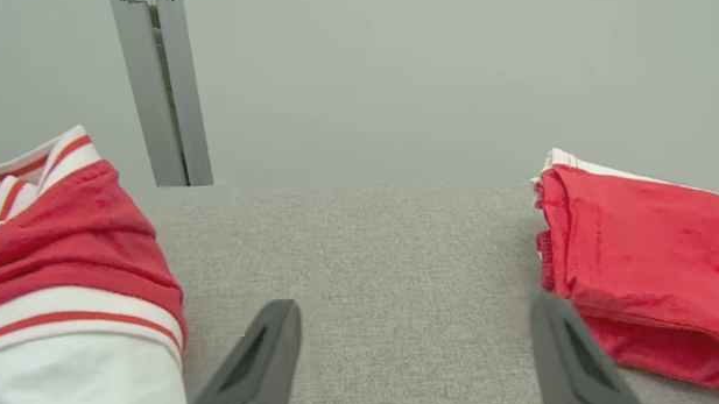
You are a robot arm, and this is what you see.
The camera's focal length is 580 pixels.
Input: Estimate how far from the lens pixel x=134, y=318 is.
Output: 8.2 inches.
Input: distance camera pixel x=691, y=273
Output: 11.6 inches.
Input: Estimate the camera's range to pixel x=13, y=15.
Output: 27.5 inches.
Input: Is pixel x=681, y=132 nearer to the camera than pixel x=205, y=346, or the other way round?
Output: Pixel x=205, y=346.
